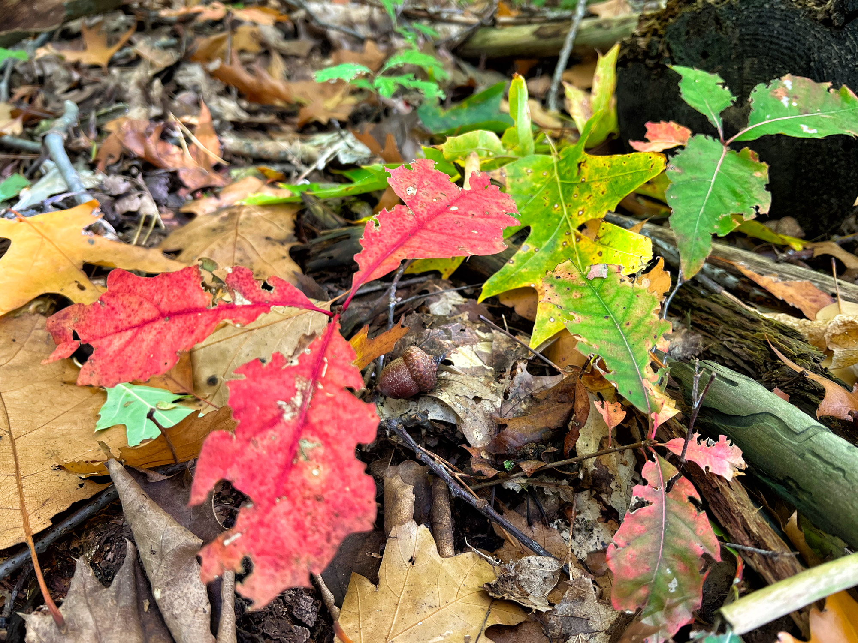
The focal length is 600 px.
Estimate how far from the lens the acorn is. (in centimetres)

23.2 centimetres

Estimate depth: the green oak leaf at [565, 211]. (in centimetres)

27.5 centimetres

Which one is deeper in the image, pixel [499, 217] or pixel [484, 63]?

pixel [484, 63]

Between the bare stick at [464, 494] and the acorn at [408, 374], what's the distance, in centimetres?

4.9 centimetres

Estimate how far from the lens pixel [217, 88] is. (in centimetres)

48.7 centimetres

